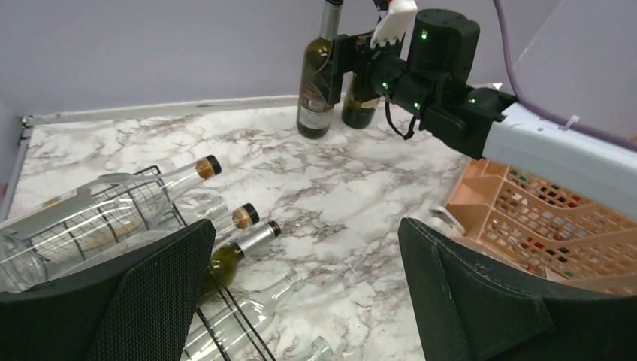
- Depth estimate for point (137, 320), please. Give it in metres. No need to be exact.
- approx. 0.09 m
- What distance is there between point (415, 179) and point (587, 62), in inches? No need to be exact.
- approx. 19 in
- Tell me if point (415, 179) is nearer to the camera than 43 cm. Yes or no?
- no
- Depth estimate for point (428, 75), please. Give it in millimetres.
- approx. 384 mm
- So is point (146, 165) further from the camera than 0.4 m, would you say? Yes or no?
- yes
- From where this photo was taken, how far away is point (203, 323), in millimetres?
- approx. 468 mm
